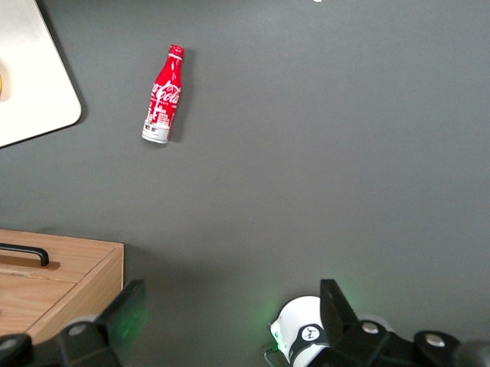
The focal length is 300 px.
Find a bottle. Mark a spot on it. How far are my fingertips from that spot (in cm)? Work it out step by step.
Where the fingertips would meet: pixel (230, 285), depth: about 15.5 cm
Bottle: pixel (162, 95), depth: about 55.7 cm
Forward = object depth - fingertip depth = 55.7 - 15.5 = 40.2 cm
Right of the fingertips: about -15.3 cm
Down from the fingertips: about -22.0 cm
Straight-line distance = sqrt(forward^2 + right^2 + down^2) = sqrt(40.2^2 + (-15.3)^2 + (-22.0)^2) = 48.3 cm
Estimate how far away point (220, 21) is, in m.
0.574
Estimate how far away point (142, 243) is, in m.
0.688
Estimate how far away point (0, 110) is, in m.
0.610
